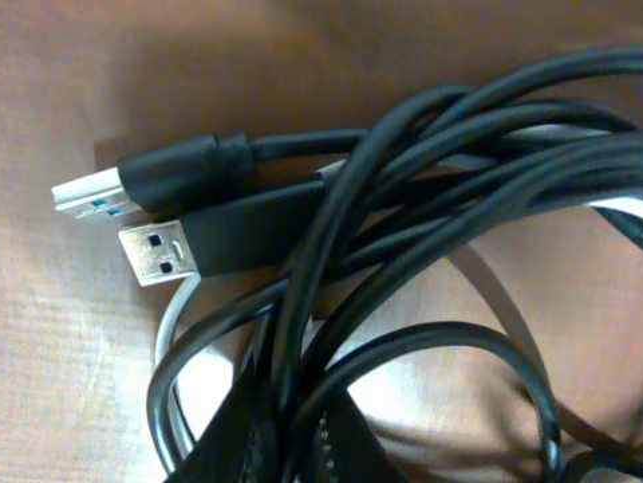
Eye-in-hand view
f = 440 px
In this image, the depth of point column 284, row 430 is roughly 8.2cm.
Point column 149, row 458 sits 10.7cm from the camera.
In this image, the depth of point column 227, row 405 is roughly 7.3cm.
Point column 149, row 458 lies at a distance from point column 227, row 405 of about 5.1cm.
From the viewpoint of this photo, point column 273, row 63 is 7.9cm away.
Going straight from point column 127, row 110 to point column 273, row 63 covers 2.9cm.
